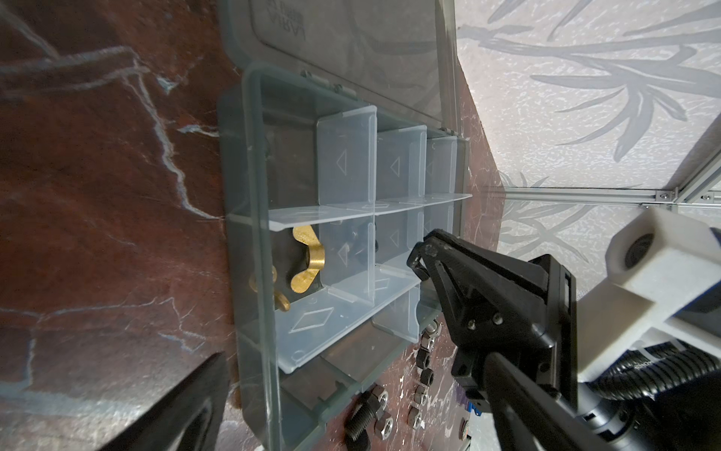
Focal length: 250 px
depth of the brass wing nut at [304, 233]
(in inches) Roughly is fine. Number only. 7
The brass wing nut at [304, 233] is on the left or the right of the end effector? left
